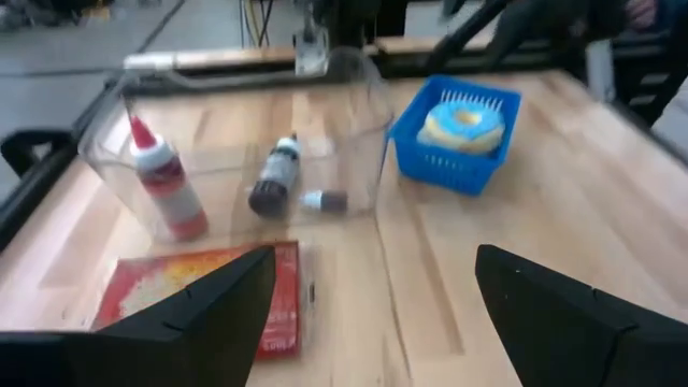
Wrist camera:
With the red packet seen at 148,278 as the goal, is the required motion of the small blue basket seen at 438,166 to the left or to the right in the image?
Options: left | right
left
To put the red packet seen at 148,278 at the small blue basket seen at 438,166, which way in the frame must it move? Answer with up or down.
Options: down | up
up
